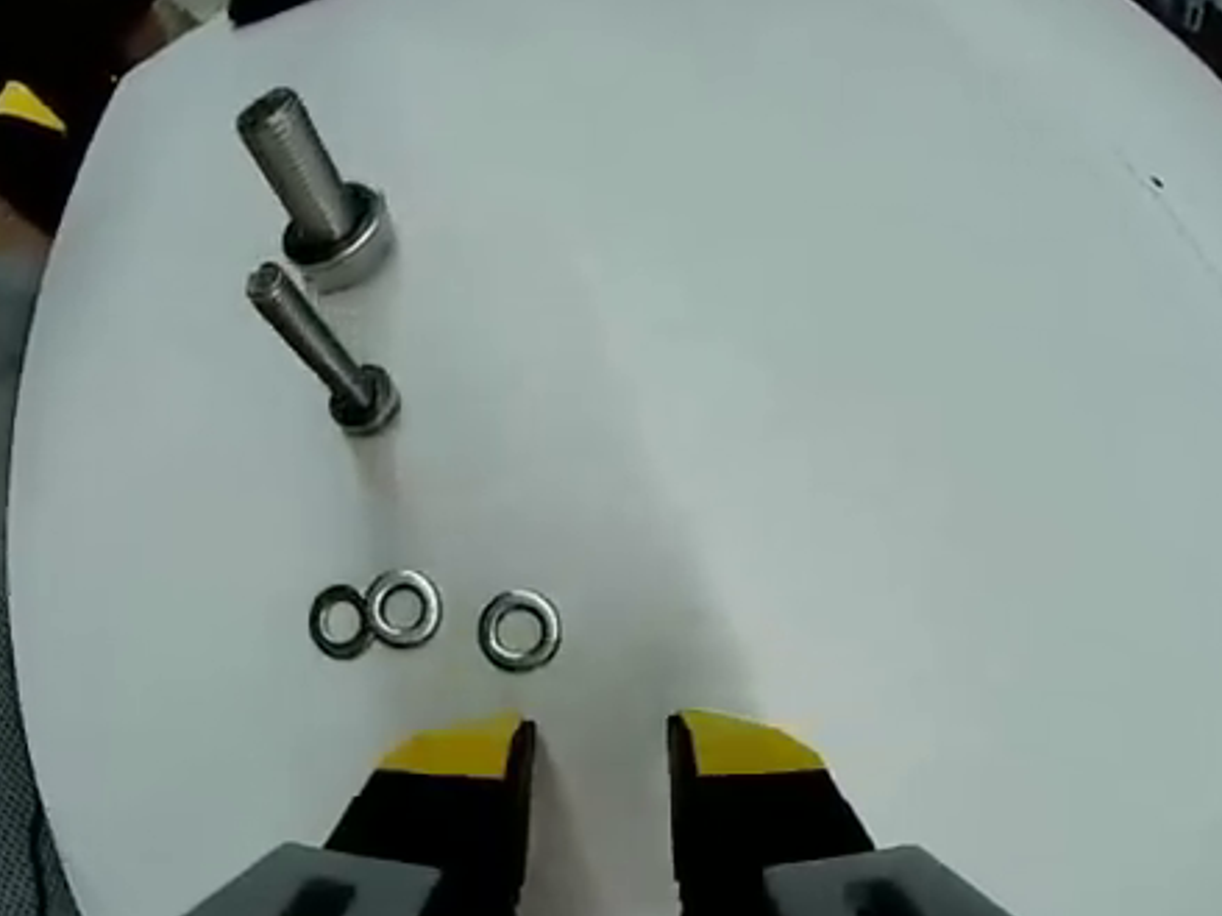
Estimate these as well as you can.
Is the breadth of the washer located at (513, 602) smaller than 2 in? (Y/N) Y
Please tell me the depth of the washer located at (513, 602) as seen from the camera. 137 mm
